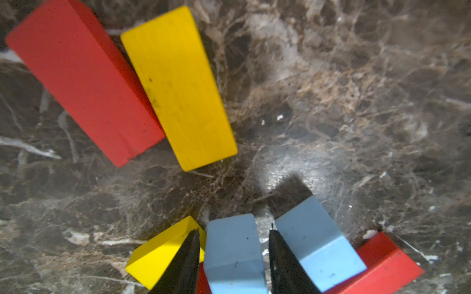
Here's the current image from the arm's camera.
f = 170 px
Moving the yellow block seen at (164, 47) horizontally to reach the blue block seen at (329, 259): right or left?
right
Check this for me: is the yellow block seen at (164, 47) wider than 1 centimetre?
yep
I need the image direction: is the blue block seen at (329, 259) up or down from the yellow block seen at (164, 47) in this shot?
down
